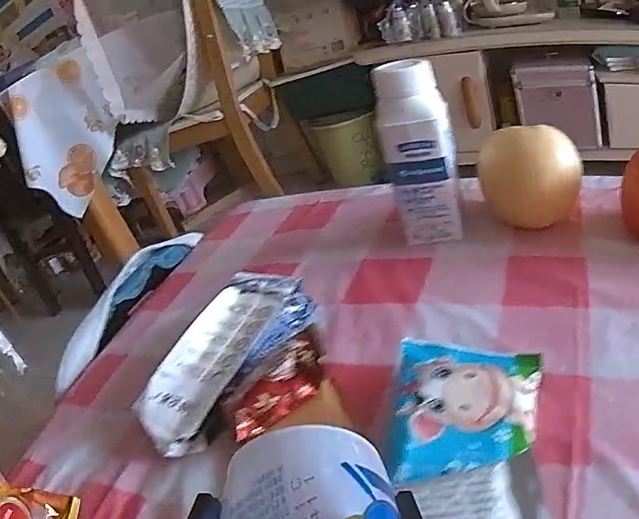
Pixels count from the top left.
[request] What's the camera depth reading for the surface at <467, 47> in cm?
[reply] 123
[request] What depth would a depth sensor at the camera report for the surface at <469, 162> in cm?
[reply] 140
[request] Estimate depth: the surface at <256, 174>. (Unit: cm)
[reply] 145
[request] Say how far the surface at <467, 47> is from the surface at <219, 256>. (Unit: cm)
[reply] 104
